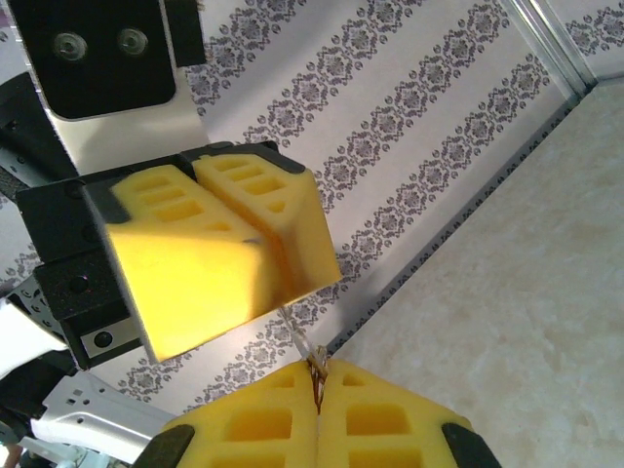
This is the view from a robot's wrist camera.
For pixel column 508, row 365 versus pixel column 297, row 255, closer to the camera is pixel column 297, row 255.
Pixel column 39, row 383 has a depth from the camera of 39.1 centimeters.
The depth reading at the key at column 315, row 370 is 8.5 centimeters.
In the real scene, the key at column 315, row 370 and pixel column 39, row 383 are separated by 43.3 centimeters, point to point.
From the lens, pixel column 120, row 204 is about 9.4 centimeters away.
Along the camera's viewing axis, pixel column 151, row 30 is 12.4 centimeters out.
